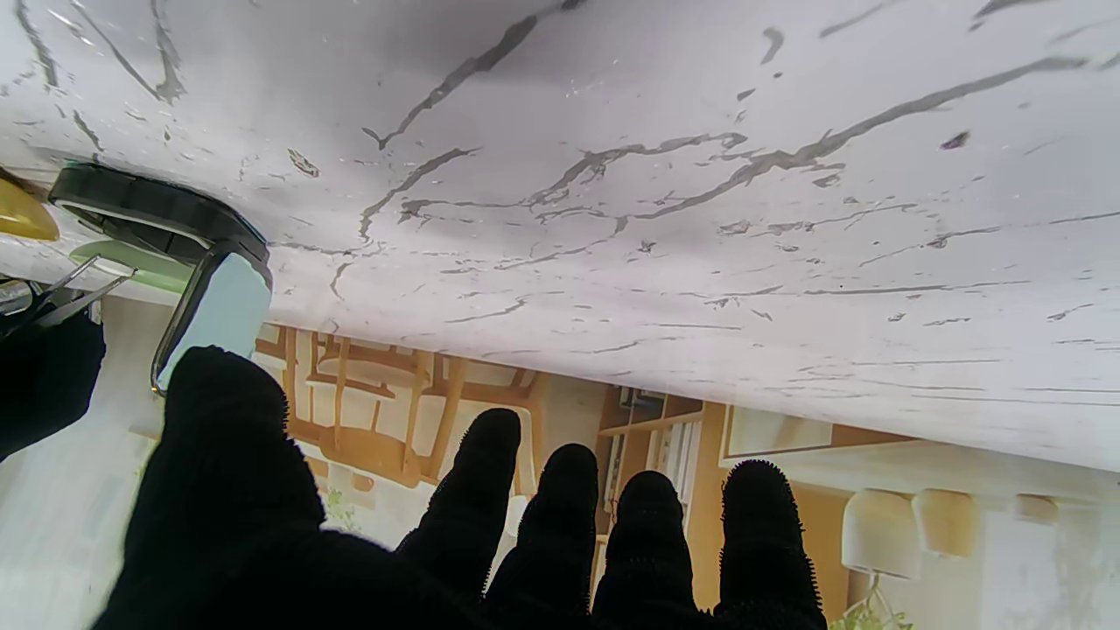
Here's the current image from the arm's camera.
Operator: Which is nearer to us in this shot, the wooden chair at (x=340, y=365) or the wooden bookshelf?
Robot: The wooden bookshelf
